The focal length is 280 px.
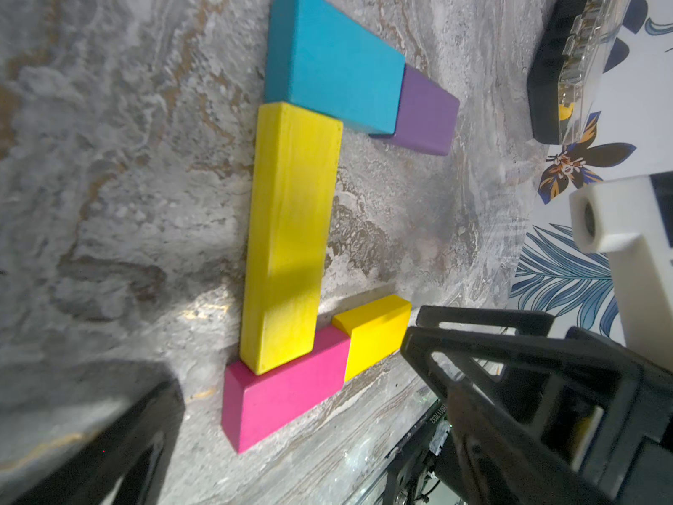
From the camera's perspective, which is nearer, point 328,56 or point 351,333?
point 328,56

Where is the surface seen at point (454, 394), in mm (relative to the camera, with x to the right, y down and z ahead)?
(39, 44, 99)

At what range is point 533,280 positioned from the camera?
53.4 centimetres

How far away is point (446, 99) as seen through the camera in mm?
149

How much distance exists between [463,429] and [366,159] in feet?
0.35

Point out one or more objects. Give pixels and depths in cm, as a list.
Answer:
- teal block (332, 60): 8.9 cm
- purple block (425, 111): 13.8 cm
- magenta block (287, 389): 11.7 cm
- short yellow block (376, 337): 16.3 cm
- long yellow block (287, 236): 9.6 cm

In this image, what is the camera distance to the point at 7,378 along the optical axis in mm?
62

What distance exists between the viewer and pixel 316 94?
0.291 feet

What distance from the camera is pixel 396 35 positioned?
0.13 meters

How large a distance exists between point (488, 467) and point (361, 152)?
117mm

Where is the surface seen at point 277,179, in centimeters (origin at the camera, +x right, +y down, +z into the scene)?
(-1.9, -2.2, 8.7)

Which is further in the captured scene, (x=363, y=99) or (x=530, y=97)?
(x=530, y=97)

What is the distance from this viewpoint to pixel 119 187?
68 millimetres

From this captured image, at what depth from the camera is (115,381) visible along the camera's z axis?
0.264 feet

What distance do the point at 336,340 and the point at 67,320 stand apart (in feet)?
0.33

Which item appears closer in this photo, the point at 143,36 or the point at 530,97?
the point at 143,36

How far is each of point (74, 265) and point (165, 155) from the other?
0.04 metres

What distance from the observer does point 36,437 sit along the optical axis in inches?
2.74
